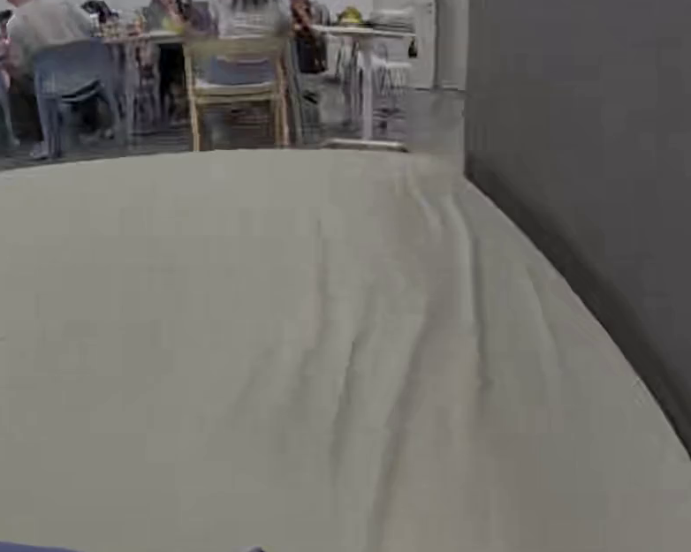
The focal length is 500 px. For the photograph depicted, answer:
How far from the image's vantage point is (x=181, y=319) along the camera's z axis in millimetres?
605

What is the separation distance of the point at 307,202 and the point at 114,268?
0.40 meters

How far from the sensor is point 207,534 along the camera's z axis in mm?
351

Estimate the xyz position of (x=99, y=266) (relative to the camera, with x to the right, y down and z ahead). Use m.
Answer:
(-0.370, -0.023, 0.707)

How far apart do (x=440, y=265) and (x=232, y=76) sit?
2.34 m

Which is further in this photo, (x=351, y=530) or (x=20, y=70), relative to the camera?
(x=20, y=70)

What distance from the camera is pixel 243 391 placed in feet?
1.66

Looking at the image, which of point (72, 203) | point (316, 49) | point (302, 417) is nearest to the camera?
point (302, 417)

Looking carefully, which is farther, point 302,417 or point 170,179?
point 170,179

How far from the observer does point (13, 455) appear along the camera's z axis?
379 mm

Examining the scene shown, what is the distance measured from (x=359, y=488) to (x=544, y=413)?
0.792ft

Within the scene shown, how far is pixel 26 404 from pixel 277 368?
28.1cm

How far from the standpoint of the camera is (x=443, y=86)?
642.5cm

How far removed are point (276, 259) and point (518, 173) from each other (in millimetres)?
553

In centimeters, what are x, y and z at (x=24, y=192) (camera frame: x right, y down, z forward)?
(-73.4, -23.2, 102.1)

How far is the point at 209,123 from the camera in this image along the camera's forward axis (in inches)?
127.33

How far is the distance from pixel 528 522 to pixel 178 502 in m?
0.31

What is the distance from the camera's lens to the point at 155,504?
0.37 metres

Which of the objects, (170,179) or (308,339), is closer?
(308,339)

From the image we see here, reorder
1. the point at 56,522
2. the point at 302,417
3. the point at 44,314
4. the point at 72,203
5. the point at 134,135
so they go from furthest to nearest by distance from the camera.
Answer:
the point at 134,135 > the point at 72,203 > the point at 44,314 > the point at 302,417 > the point at 56,522

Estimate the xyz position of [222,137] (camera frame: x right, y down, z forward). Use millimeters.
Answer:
(-770, -948, 3293)

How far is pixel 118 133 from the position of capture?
3.19 m

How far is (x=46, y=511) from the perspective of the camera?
336 millimetres
